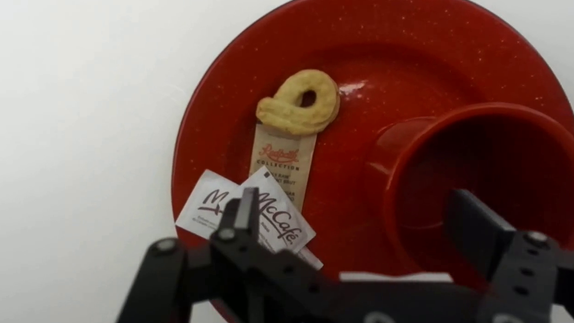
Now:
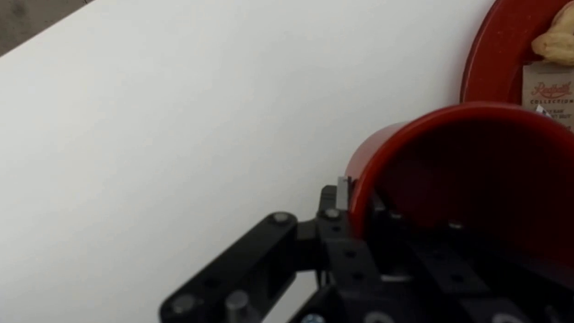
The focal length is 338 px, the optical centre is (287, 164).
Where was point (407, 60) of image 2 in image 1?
[150, 94]
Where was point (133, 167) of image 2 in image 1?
out of view
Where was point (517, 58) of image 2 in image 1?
[242, 115]
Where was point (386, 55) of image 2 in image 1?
[129, 84]
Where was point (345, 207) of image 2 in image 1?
on the gripper
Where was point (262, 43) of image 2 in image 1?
[8, 44]
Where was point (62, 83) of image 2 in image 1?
out of view
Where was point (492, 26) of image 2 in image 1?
[211, 79]
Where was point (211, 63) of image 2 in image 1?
out of view
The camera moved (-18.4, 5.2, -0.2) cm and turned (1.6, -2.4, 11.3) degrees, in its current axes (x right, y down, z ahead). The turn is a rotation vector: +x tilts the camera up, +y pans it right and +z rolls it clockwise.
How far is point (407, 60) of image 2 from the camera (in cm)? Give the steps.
Match in image 1: (150, 94)
Lens distortion: small
Without the rotation = (150, 94) rotated by (-1.6, 2.4, -11.3) degrees = (157, 131)
Shift in x = 157 − 407 = -250 px
Pixels from centre = 157 − 287 = -130 px
Depth = (focal length × move right − pixels from centre × move ahead) ÷ shift = (338 × (-18.4) − (-130) × (-0.2)) ÷ (-250) = (-6219.2 − 26) ÷ (-250) = -6245.2 ÷ (-250) = 25.0 cm
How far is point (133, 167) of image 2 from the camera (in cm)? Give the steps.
Match in image 1: out of view, so can't triangulate
Depth ≈ 27.4 cm
